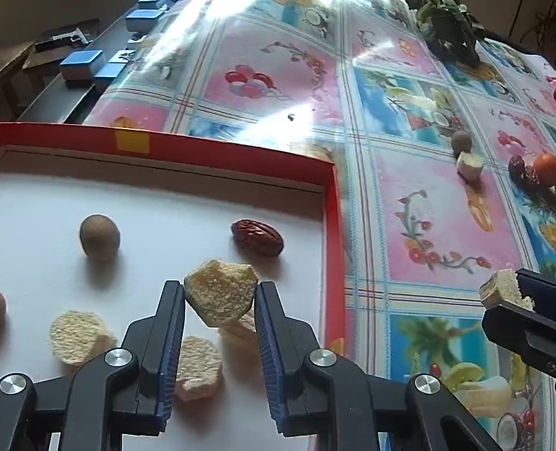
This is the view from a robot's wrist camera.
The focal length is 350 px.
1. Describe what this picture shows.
A black gripper holds a rough tan lump above a red-rimmed tray with a pale bottom and several brown and tan pieces in it, on a surface covered with a colorful fruit-patterned print.
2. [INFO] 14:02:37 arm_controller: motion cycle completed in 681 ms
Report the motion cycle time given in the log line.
681 ms
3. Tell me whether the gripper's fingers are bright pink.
No, the gripper's fingers are black.
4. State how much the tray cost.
Can't tell from a photo.
5. What depth would a depth sensor at the camera report for the red-walled tray at (160, 150), in millimetres? Just the number.
222
